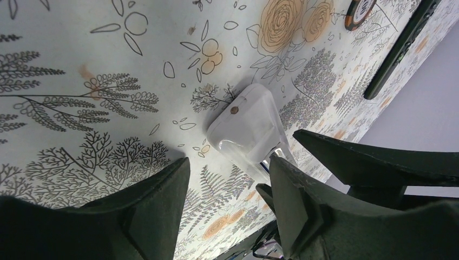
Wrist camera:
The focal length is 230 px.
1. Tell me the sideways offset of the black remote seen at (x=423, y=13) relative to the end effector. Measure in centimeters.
right 25
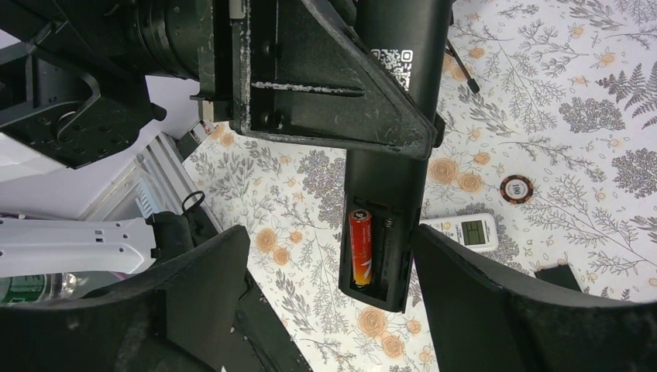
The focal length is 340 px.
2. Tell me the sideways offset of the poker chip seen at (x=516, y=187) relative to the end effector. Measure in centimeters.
right 25
